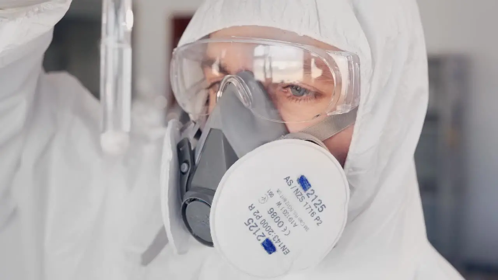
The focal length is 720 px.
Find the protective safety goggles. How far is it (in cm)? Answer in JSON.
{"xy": [273, 72], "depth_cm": 51.0}
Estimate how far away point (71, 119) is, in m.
0.563
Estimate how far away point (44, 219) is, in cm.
53.7
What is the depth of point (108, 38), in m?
0.460
